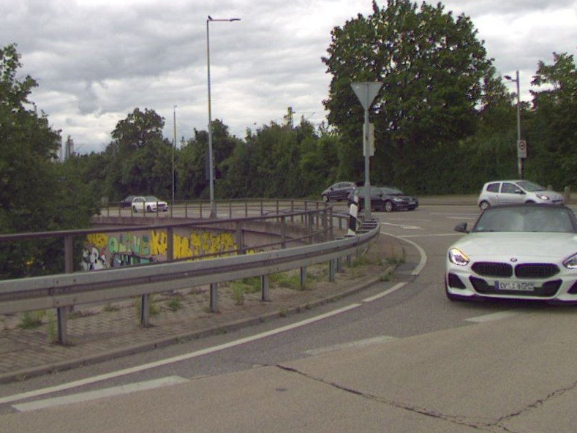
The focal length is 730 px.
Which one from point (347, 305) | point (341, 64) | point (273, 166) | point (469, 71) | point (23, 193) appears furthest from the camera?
point (273, 166)

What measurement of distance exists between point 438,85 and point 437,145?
9.71 meters

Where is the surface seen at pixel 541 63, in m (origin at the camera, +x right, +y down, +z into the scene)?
(17.30, -10.38, 55.33)

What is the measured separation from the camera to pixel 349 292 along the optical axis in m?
11.5

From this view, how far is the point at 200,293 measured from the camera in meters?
10.2

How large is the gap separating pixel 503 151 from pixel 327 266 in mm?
45883

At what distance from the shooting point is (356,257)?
15360 mm

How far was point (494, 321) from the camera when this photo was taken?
9.09 meters

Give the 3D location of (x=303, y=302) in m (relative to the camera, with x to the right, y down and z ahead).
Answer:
(0.17, 1.12, 10.12)

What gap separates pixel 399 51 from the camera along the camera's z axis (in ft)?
198

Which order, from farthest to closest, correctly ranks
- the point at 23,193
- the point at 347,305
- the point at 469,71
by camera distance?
the point at 469,71 → the point at 23,193 → the point at 347,305

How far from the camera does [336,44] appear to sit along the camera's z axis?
65142 mm

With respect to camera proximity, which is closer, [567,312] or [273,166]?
[567,312]

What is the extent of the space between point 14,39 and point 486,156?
40.1 meters

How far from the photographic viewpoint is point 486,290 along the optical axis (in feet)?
34.4

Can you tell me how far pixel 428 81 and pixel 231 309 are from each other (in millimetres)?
55414

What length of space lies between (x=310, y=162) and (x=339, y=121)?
5.67 metres

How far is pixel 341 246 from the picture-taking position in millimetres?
12846

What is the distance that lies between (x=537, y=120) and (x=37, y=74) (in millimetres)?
40431

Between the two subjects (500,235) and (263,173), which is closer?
(500,235)

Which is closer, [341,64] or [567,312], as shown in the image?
[567,312]

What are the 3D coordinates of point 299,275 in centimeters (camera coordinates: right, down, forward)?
(13, 90, 1187)

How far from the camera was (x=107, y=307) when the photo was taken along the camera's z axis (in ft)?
29.0
